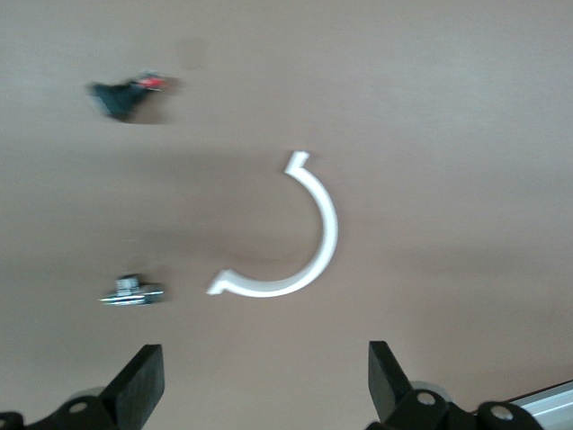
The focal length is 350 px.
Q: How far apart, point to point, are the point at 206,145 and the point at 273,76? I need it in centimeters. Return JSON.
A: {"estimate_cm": 10.3}
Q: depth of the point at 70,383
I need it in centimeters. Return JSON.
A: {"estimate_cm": 47.7}
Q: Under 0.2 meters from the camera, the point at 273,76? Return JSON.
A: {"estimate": false}
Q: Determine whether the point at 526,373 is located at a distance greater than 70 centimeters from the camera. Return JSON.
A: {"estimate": false}
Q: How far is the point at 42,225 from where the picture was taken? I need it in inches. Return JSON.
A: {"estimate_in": 16.4}
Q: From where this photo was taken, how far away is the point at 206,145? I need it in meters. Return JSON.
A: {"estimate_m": 0.386}
